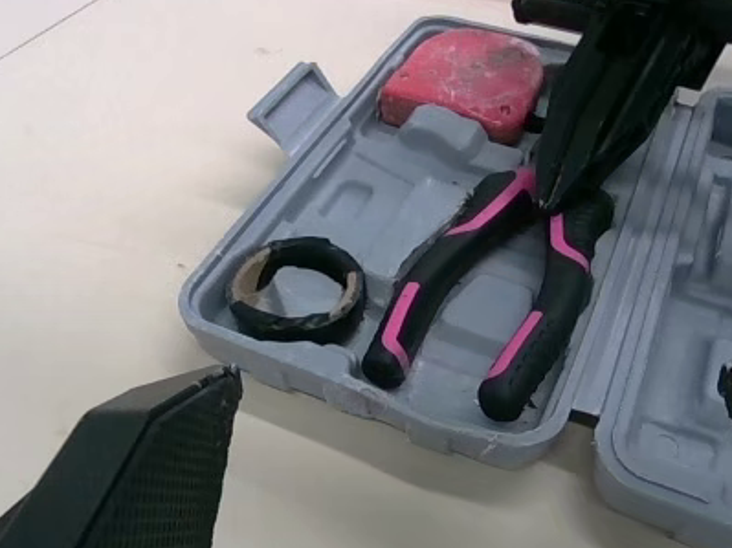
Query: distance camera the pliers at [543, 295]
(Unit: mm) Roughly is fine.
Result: 211
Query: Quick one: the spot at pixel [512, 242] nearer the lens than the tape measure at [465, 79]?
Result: Yes
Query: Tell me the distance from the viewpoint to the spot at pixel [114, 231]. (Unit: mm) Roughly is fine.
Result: 275
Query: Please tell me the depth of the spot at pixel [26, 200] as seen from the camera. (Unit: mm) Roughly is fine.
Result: 291
